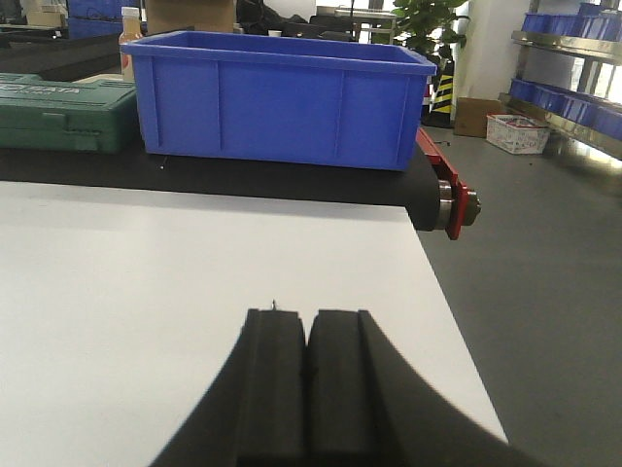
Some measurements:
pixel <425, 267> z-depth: 59.2 centimeters
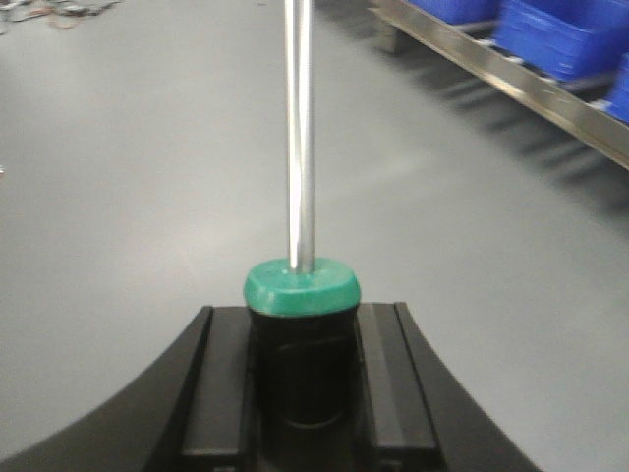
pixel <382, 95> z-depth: 214.9 centimeters
